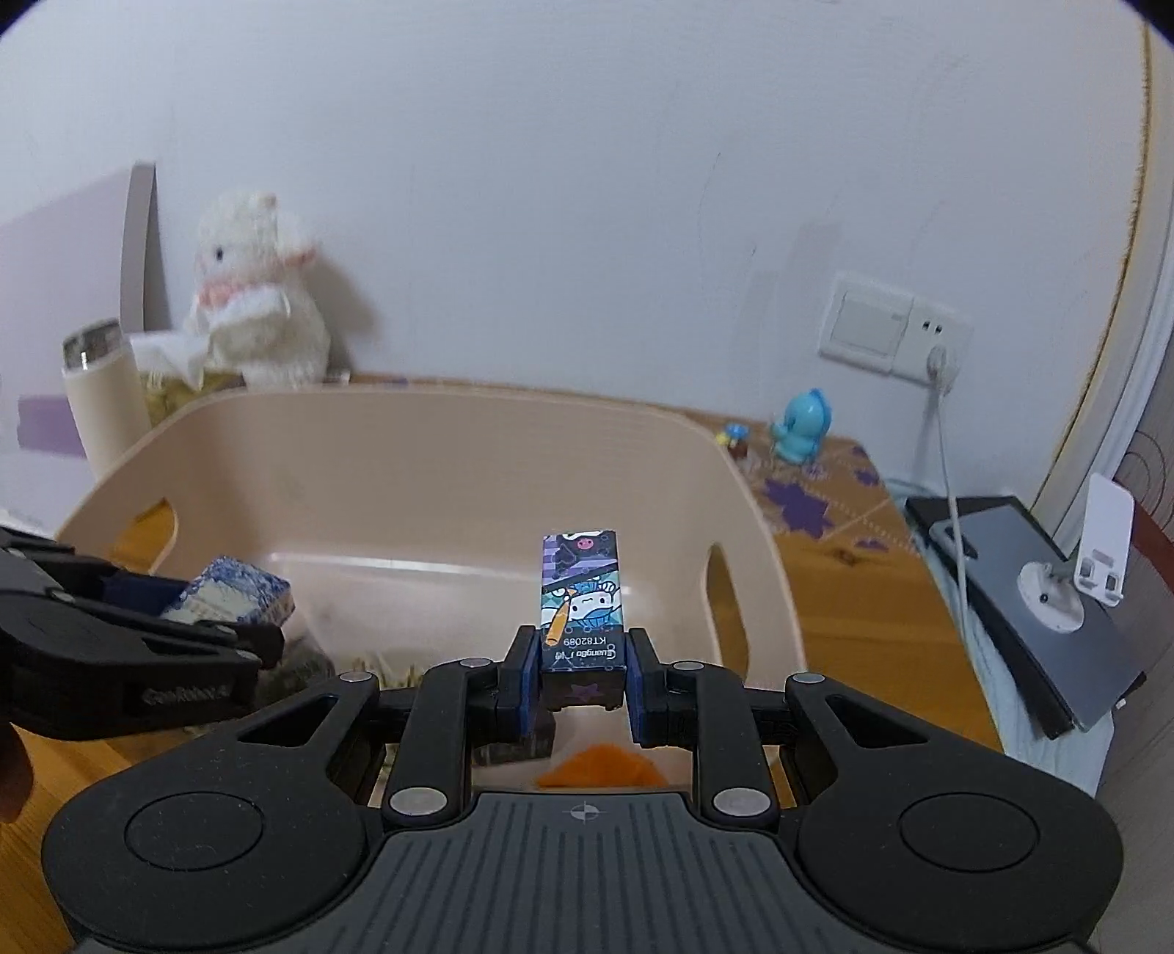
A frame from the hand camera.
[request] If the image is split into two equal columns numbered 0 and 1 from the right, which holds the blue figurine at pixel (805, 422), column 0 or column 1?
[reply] column 0
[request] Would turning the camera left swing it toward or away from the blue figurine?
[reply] away from
